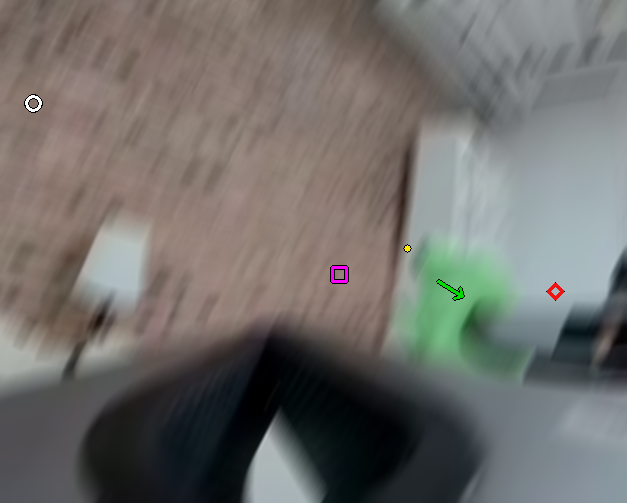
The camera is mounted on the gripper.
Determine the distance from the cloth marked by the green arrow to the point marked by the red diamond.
267.5 centimetres.
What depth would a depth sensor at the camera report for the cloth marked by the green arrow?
23.1 centimetres.
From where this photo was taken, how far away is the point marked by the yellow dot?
168.0 centimetres.
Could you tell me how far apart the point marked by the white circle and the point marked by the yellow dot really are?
163.8 centimetres.
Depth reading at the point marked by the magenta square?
148.4 centimetres.
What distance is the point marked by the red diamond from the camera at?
227.0 centimetres.
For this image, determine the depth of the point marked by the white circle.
61.0 centimetres.
